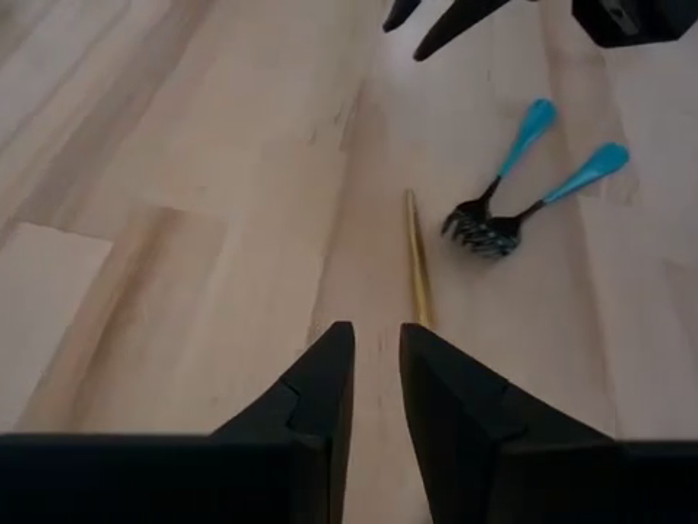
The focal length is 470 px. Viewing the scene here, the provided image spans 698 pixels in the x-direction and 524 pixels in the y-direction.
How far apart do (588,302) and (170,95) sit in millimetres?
250

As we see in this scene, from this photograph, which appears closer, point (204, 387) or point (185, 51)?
point (204, 387)

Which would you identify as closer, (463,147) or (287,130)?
(287,130)

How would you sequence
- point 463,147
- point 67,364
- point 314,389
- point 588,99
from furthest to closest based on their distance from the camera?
point 588,99, point 463,147, point 67,364, point 314,389

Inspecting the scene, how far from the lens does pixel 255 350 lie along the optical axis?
0.190 meters

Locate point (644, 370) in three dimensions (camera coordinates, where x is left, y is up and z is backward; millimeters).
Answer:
(-139, -51, -222)

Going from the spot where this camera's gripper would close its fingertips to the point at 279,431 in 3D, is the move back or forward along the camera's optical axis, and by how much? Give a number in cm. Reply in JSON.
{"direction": "back", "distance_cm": 5.1}

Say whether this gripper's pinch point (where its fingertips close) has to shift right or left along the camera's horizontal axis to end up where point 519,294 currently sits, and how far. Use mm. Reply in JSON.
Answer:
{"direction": "right", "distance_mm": 76}

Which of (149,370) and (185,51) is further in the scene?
(185,51)

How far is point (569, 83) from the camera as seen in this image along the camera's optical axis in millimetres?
350

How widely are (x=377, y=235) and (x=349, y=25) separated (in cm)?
18.8

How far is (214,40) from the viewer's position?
30.0cm

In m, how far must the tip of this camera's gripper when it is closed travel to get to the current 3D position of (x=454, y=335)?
0.111

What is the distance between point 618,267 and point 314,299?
0.168 meters

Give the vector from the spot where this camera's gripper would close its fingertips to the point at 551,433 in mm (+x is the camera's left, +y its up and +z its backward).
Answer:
(-18, -1, 51)

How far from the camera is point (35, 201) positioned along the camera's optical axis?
20.9 cm

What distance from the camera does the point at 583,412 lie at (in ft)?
0.667

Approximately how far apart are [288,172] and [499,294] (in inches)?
4.87

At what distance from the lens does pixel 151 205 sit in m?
0.220

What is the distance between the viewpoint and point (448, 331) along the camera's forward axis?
21.3 centimetres

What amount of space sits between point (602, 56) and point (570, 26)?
42mm

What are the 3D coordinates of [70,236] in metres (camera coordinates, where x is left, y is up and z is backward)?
(0.122, 0.011, -0.202)

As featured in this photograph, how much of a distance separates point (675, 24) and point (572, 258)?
11.3cm

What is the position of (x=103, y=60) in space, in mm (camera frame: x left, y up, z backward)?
(143, 117, -270)

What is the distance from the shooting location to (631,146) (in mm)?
321

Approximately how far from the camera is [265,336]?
0.194 metres

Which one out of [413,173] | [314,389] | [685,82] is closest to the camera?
[314,389]
